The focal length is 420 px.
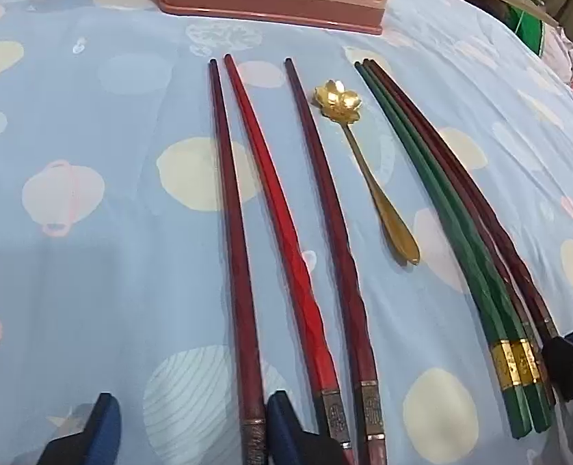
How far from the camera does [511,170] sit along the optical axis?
244mm

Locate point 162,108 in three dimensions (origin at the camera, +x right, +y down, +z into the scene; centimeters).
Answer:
(-5.8, -6.3, 19.6)

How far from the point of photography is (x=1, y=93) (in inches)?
7.25

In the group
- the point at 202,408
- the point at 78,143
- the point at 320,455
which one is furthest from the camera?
the point at 78,143

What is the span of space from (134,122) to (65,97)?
1.80 inches

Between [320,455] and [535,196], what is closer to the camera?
[320,455]

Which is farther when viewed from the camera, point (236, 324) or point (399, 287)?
point (399, 287)

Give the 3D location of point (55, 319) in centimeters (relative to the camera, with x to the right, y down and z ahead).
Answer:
(-7.5, 2.7, 12.0)

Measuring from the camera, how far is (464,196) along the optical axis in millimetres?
205

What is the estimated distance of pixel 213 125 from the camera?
196mm

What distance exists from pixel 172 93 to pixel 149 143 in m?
0.042

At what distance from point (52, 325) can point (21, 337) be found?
12 millimetres

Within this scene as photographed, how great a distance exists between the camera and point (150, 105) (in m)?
0.196

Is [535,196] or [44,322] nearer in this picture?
[44,322]

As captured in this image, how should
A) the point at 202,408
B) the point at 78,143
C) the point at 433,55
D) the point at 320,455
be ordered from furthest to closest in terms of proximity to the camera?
the point at 433,55, the point at 78,143, the point at 202,408, the point at 320,455

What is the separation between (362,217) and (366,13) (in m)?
0.224

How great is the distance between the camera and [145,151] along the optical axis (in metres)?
0.175

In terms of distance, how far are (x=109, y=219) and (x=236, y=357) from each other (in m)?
0.071

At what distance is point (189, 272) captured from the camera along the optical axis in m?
0.143

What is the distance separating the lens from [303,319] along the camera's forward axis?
0.141 m

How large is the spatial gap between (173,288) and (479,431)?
0.125m

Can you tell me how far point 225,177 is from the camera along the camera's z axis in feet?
0.569

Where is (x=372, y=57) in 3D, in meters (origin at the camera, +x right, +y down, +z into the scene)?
(0.067, -0.128, 0.286)
